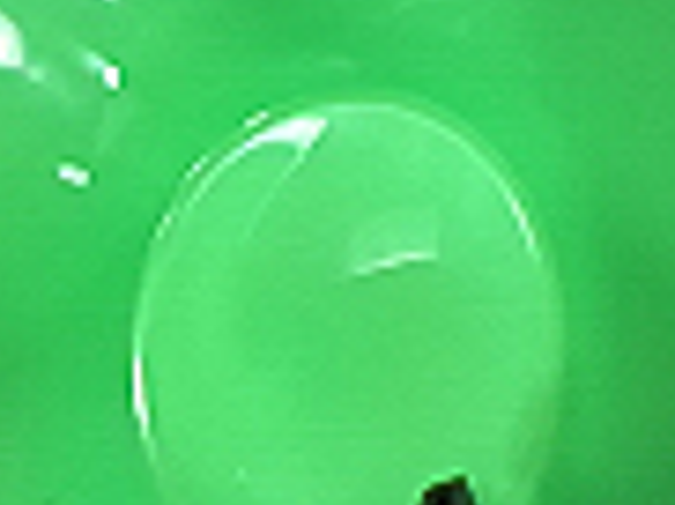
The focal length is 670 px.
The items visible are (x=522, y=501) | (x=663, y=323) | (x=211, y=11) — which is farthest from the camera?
(x=211, y=11)

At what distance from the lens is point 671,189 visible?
9.6 cm

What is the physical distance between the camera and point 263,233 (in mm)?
191

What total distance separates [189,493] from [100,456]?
0.03 meters

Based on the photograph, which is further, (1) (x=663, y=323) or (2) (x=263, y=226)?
(2) (x=263, y=226)

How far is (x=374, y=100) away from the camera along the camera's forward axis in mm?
176

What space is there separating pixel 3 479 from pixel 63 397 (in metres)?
0.03

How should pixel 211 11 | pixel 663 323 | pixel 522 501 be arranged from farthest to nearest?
1. pixel 211 11
2. pixel 522 501
3. pixel 663 323

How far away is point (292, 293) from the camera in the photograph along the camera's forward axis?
18.6 cm

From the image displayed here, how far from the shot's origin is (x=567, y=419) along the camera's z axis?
12.7cm

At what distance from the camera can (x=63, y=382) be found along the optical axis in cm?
20.1

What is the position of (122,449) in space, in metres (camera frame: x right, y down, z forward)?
(-0.060, 0.056, 0.200)

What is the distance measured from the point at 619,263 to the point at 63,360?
15.7 centimetres

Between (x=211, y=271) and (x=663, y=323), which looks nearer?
(x=663, y=323)

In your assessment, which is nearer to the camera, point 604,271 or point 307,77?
point 604,271

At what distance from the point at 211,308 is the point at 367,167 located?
62 millimetres

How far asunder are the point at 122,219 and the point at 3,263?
0.109 ft

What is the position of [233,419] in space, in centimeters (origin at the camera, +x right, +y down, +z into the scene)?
(-2.8, 4.6, 19.3)

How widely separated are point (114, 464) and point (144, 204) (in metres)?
0.07

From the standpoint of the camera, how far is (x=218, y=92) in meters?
0.19

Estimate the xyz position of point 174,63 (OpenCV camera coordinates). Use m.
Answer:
(-0.044, -0.051, 0.185)

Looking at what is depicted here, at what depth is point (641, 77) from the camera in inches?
3.80

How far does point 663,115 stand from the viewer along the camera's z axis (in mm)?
94
